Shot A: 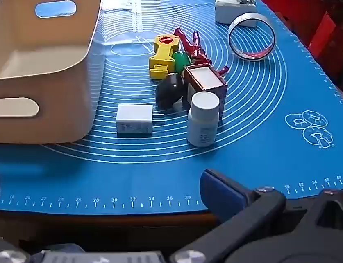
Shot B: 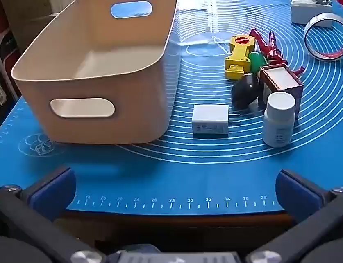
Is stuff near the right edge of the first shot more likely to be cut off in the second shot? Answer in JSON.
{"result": "yes"}
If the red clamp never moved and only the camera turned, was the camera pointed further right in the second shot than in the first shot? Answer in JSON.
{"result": "no"}
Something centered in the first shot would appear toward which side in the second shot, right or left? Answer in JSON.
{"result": "right"}
